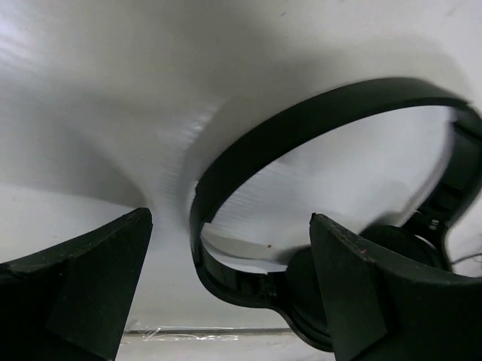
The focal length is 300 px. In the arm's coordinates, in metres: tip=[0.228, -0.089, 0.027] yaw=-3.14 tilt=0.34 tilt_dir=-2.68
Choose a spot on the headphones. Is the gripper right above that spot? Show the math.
Headphones: pixel (290, 292)
Going straight down, the gripper lands at: (221, 195)
Offset right in the image ≈ 0.037 m
Offset up in the image ≈ -0.074 m
Image right, in the arm's axes = (cos(yaw), sin(yaw)) = (cos(-3.14), sin(-3.14)) = (-1.000, -0.002)
Image up, in the arm's axes = (-sin(yaw), cos(yaw)) = (0.002, -1.000)
Move = offset right * image right + offset up * image up = 0.037 * (-1.000, -0.002) + (-0.074) * (0.002, -1.000) = (-0.037, 0.074) m
Goal = tip + move = (0.228, -0.089) + (-0.037, 0.074) = (0.191, -0.015) m
Length of the move = sqrt((-0.037)^2 + 0.074^2) = 0.083 m
Lined up (within 0.02 m)? 0.083 >= 0.02, so no
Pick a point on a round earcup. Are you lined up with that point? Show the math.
Round earcup: pixel (390, 237)
Going straight down, the gripper lands at: (221, 195)
Offset right in the image ≈ 0.116 m
Offset up in the image ≈ -0.056 m
Image right, in the arm's axes = (cos(yaw), sin(yaw)) = (cos(-3.14), sin(-3.14)) = (-1.000, -0.002)
Image up, in the arm's axes = (-sin(yaw), cos(yaw)) = (0.002, -1.000)
Move = offset right * image right + offset up * image up = 0.116 * (-1.000, -0.002) + (-0.056) * (0.002, -1.000) = (-0.116, 0.056) m
Goal = tip + move = (0.228, -0.089) + (-0.116, 0.056) = (0.112, -0.033) m
Length of the move = sqrt((-0.116)^2 + 0.056^2) = 0.129 m
Lined up (within 0.02 m)? 0.129 >= 0.02, so no
